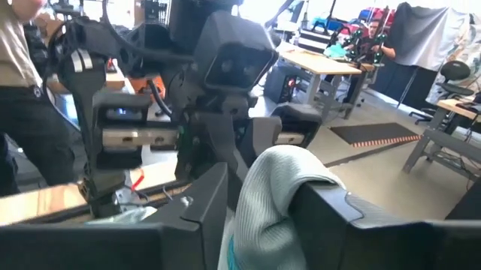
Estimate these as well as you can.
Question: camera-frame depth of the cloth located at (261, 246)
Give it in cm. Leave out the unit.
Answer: 9

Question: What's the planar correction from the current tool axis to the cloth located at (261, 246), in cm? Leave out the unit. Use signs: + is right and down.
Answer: (0, 2)

